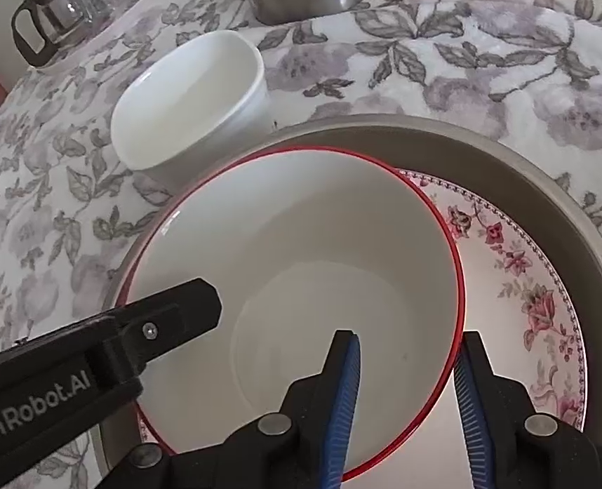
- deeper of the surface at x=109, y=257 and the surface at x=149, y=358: the surface at x=109, y=257
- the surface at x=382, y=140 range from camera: 19.7 cm
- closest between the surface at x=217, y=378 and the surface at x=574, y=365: the surface at x=574, y=365
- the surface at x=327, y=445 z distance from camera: 7.7 cm
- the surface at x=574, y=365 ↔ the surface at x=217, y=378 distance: 13.4 cm
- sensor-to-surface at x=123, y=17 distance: 48.7 cm
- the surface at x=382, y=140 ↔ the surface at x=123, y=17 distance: 47.7 cm
